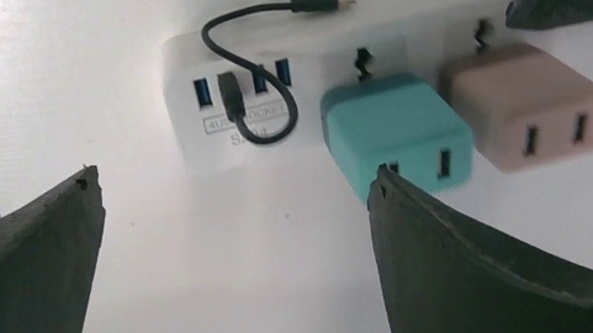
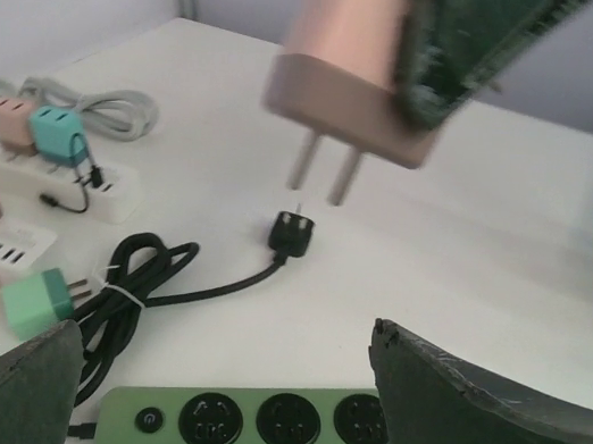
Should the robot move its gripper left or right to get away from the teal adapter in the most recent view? right
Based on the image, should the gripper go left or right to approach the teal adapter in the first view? right
